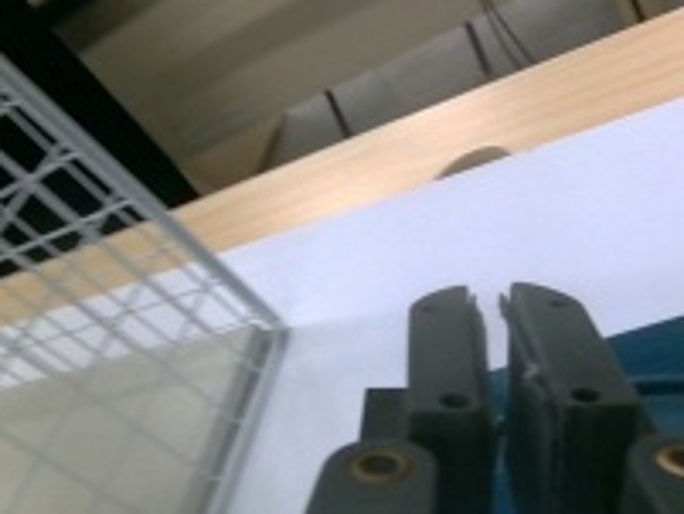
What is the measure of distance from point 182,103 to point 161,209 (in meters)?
1.620

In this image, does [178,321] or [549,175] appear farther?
[178,321]

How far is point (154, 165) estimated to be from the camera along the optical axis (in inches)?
58.75

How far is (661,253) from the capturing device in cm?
23.5

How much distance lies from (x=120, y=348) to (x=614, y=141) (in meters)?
0.264

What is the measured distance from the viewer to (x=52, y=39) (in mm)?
1372

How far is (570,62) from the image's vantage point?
0.391 metres

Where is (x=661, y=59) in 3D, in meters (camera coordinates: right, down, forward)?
(0.153, -0.095, 0.344)

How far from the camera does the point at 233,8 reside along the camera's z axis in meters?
1.629

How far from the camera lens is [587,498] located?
75 mm

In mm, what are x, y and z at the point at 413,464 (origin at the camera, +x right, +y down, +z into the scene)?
(7, 20, 70)

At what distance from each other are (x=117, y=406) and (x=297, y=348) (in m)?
0.096

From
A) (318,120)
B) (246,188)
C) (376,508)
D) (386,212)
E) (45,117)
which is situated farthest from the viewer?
(318,120)

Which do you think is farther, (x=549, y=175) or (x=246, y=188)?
(x=246, y=188)

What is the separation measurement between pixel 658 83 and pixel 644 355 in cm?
25.6

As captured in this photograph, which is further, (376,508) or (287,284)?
(287,284)

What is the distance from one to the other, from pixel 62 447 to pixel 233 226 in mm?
184

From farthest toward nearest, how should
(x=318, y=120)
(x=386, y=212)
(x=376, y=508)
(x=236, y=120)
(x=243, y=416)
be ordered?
(x=318, y=120)
(x=236, y=120)
(x=386, y=212)
(x=243, y=416)
(x=376, y=508)

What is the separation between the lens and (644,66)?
0.350m

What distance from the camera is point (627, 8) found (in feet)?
4.595

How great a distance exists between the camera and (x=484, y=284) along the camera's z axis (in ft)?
0.910

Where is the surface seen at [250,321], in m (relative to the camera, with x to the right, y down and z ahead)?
(-0.040, 0.029, 0.336)

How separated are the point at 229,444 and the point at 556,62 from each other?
26.2 cm
